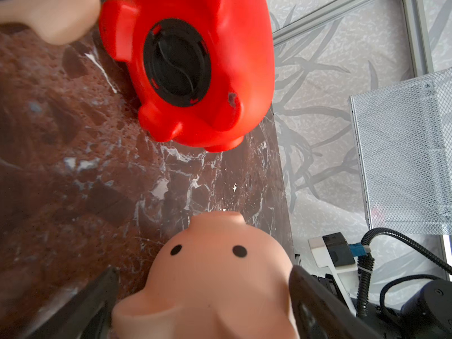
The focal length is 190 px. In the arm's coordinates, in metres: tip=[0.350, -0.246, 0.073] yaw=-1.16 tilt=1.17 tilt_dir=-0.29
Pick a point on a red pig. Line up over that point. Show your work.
Red pig: pixel (239, 58)
Spot straight below the gripper: (201, 276)
Offset right in the picture ≈ -0.011 m (measured parallel to the ground, though from here the point appears right of the landing spot)
Offset up in the picture ≈ 0.102 m
Picture right, in the arm's axes = (cos(yaw), sin(yaw)) = (cos(-1.16), sin(-1.16)) = (0.399, -0.917)
Picture up, in the arm's axes = (-sin(yaw), cos(yaw)) = (0.917, 0.399)
Move = offset right × picture right + offset up × picture up = -0.011 × (0.399, -0.917) + 0.102 × (0.917, 0.399) = (0.089, 0.051) m
Target = tip + move = (0.350, -0.246) + (0.089, 0.051) = (0.439, -0.195) m
Distance to move = √(0.089² + 0.051²) = 0.103 m
Lined up before the move (within 0.02 m)? 0.103 ≥ 0.02, so no
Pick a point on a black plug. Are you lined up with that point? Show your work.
Black plug: pixel (176, 63)
Spot straight below the gripper: (201, 276)
Offset right in the picture ≈ -0.023 m
Offset up in the picture ≈ 0.108 m
Picture right, in the arm's axes = (cos(yaw), sin(yaw)) = (cos(-1.16), sin(-1.16)) = (0.399, -0.917)
Picture up, in the arm's axes = (-sin(yaw), cos(yaw)) = (0.917, 0.399)
Move = offset right × picture right + offset up × picture up = -0.023 × (0.399, -0.917) + 0.108 × (0.917, 0.399) = (0.090, 0.064) m
Target = tip + move = (0.350, -0.246) + (0.090, 0.064) = (0.440, -0.182) m
Distance to move = √(0.090² + 0.064²) = 0.110 m
Lined up (within 0.02 m)? 0.110 ≥ 0.02, so no
